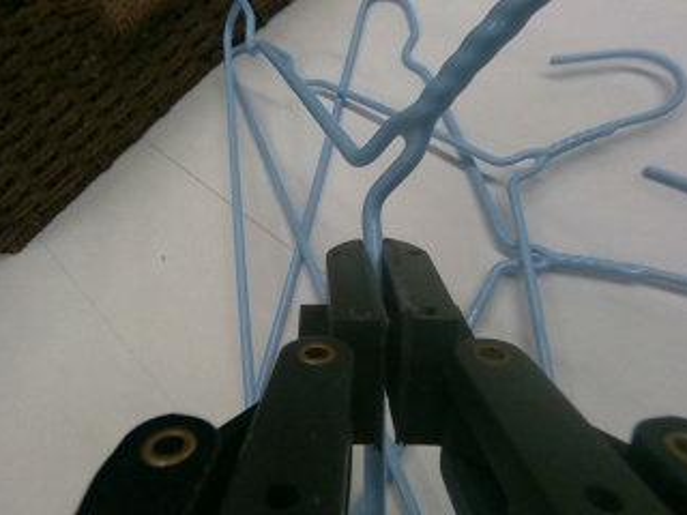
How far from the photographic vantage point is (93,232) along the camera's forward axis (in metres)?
0.279

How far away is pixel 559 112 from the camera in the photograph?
238 millimetres

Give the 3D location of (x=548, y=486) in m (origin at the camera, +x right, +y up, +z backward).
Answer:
(0.021, -0.023, -0.048)

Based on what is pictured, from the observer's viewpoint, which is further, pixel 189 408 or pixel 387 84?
pixel 387 84

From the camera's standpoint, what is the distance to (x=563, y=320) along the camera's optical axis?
19.0cm

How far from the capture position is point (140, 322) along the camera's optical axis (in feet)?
0.784

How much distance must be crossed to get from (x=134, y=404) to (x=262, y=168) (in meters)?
0.142

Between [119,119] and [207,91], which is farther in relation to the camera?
[207,91]

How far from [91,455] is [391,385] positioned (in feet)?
0.631

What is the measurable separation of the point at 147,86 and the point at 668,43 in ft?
0.981

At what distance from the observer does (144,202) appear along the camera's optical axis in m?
0.280

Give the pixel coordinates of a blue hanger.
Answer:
(413,119)

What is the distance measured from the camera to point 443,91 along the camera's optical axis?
0.326ft

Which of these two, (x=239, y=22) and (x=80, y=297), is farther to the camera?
(x=239, y=22)

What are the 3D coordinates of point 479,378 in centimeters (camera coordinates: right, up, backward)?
(1.9, -1.7, -6.6)

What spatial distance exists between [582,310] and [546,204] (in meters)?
0.052

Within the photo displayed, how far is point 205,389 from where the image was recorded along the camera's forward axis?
0.697ft

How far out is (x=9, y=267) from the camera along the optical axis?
0.928ft
